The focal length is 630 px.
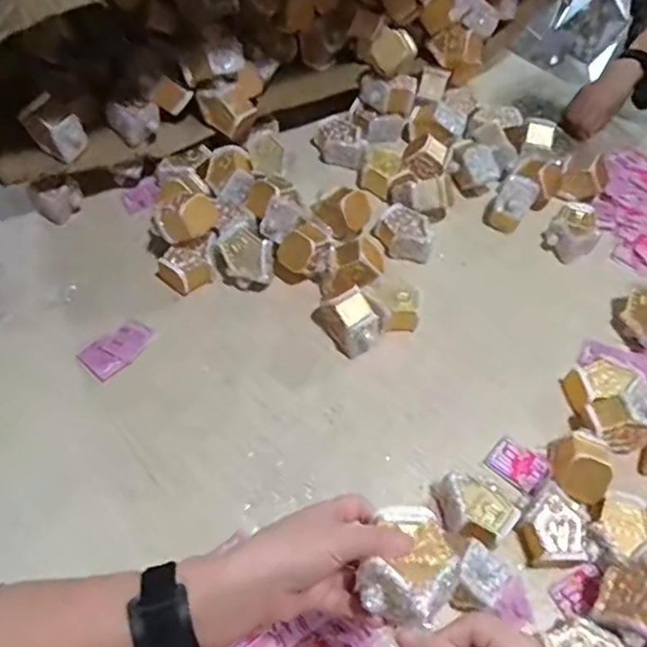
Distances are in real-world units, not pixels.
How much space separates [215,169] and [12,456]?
46.9 centimetres

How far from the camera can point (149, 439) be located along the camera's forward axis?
78.2 cm

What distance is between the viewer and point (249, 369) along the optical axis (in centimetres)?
80.0

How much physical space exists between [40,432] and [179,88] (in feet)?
1.63

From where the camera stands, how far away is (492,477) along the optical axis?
0.73 m

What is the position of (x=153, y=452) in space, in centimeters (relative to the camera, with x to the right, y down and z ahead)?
(-20.8, 15.8, 77.3)

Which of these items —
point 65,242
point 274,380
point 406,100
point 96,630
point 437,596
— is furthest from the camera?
point 406,100

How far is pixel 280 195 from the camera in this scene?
0.86 meters

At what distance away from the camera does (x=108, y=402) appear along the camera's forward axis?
0.79 meters

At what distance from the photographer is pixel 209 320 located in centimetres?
83.7

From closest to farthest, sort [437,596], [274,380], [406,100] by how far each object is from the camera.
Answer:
1. [437,596]
2. [274,380]
3. [406,100]

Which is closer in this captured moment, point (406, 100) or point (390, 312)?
point (390, 312)

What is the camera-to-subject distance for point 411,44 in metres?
0.97

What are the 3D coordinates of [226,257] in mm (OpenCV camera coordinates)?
(-130, -89, 850)

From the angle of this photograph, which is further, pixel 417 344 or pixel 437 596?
pixel 417 344

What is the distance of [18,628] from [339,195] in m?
0.67

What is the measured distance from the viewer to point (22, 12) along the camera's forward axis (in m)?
0.66

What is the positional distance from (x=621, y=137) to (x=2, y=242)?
100.4cm

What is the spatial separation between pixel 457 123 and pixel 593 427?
529 mm

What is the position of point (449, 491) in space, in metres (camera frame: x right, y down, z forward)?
(0.136, 0.181, 0.682)

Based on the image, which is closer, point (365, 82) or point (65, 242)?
point (65, 242)

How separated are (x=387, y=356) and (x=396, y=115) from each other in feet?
1.42

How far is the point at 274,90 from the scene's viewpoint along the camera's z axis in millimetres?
1006
